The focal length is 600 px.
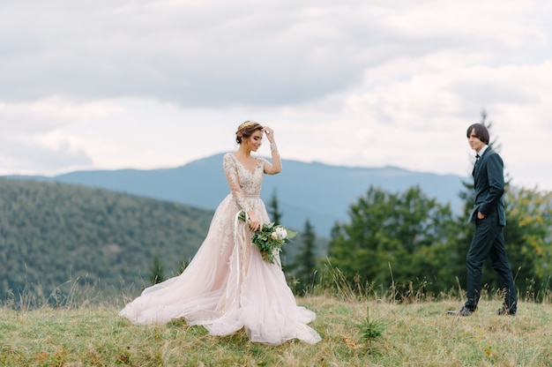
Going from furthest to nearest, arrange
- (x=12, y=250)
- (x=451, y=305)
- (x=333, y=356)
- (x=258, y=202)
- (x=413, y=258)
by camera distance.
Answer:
(x=12, y=250) → (x=413, y=258) → (x=451, y=305) → (x=258, y=202) → (x=333, y=356)

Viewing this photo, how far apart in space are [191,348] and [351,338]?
6.38 feet

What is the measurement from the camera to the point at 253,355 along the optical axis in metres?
6.78

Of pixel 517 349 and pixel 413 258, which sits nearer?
pixel 517 349

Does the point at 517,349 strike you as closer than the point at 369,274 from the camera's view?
Yes

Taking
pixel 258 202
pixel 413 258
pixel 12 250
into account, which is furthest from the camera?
pixel 12 250

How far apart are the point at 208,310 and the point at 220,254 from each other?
0.73m

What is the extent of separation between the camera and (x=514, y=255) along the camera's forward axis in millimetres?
36438

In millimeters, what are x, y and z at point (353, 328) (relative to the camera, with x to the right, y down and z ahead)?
(996, 1872, 7723)

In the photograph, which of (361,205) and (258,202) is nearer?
(258,202)

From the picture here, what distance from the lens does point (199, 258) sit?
7.93 meters

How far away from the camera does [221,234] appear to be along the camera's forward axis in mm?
7812

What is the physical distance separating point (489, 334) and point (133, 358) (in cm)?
455

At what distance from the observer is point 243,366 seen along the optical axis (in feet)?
21.0

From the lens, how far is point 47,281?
60938mm

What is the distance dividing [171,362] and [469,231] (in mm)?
35995

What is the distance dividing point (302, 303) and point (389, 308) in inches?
56.5

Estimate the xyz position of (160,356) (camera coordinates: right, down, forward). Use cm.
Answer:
(-124, 185, 640)

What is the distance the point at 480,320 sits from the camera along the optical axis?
857 cm

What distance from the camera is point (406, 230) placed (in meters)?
47.9

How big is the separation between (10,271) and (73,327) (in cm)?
5766

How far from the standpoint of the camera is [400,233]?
48.1m

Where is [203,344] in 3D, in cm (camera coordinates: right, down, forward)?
(-83, 185, 686)
